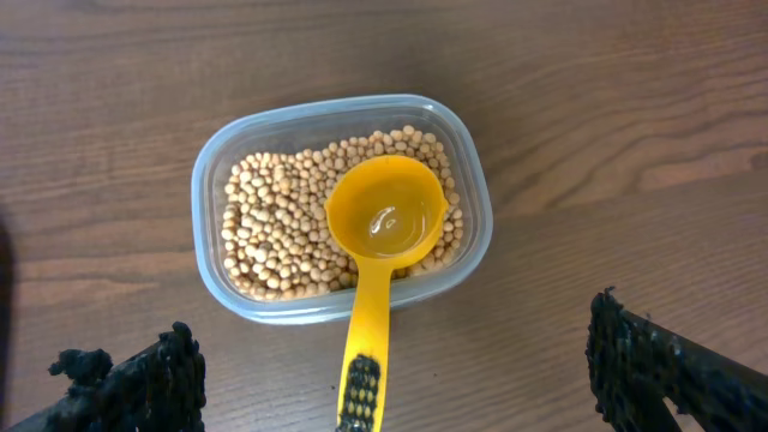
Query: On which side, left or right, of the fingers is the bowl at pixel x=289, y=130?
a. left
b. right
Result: a
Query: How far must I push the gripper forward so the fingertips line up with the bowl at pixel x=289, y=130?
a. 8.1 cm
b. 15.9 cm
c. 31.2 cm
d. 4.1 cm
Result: b
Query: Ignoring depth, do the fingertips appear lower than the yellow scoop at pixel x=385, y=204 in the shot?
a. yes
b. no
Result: a
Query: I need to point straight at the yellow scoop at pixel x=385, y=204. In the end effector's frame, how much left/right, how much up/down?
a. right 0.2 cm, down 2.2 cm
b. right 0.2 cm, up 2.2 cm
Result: a
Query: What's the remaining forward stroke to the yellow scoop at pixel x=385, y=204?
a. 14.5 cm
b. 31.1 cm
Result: a
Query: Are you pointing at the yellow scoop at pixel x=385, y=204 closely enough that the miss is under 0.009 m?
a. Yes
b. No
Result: b
